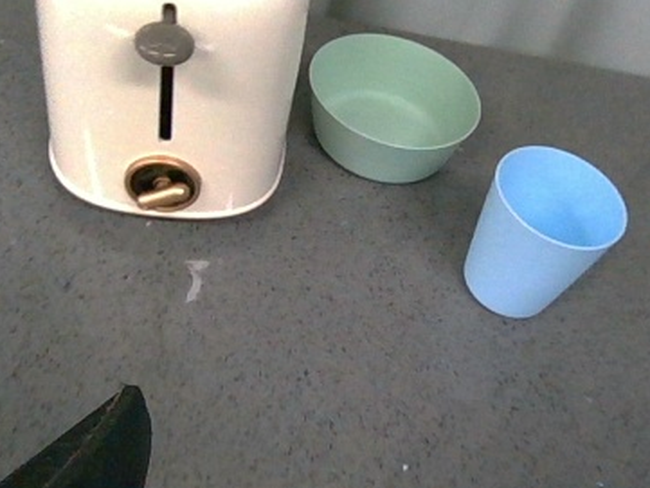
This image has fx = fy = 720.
<question>Distance between end-effector fingertips and the toaster located at 171,11? (Unit: mm) No need to be exact.</question>
<answer>262</answer>
